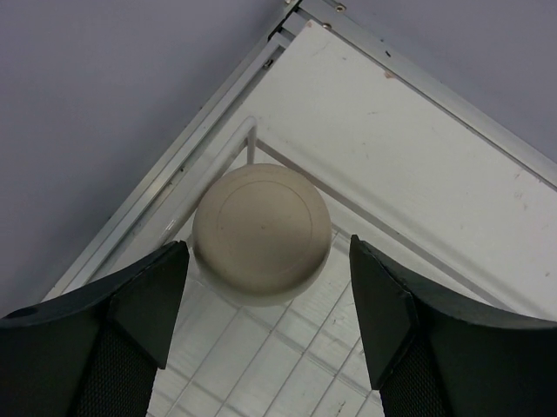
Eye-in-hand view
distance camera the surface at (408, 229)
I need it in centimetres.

29.4 centimetres

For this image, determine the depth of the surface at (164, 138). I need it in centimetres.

29.1 centimetres

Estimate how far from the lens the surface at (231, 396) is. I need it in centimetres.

25.7 centimetres

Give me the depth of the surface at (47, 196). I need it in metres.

0.218 metres

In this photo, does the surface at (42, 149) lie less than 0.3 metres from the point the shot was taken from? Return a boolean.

true

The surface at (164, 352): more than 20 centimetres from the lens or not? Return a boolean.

false

